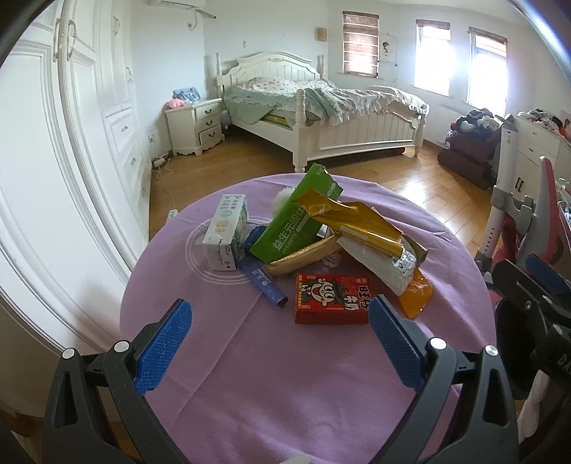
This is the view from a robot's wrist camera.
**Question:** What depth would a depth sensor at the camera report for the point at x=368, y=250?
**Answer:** Estimated at 0.213 meters.

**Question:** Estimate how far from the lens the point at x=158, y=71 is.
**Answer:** 1.635 meters, roughly.

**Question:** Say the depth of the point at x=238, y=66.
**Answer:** Looks like 2.387 meters.

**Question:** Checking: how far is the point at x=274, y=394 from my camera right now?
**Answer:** Looks like 0.165 meters.

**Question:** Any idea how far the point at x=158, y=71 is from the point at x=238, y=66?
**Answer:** It's about 1.230 meters.

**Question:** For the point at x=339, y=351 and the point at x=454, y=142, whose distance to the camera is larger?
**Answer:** Farther: the point at x=454, y=142

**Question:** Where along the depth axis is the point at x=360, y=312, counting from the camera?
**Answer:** I'd estimate 0.204 meters.

